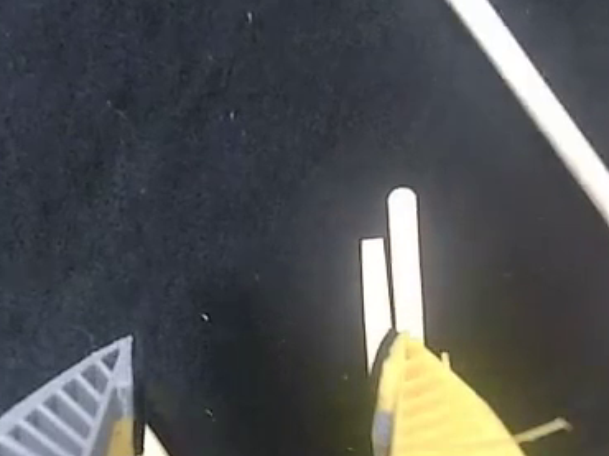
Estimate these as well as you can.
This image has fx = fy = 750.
For this image, determine the depth of the point at (548, 124). 167 millimeters.
How far back from the lens is the point at (94, 33)? 153 millimeters.
What's the depth of the point at (270, 206) in this frame? 157 millimeters.
What depth does the camera see the point at (570, 185) at? 167 millimeters.
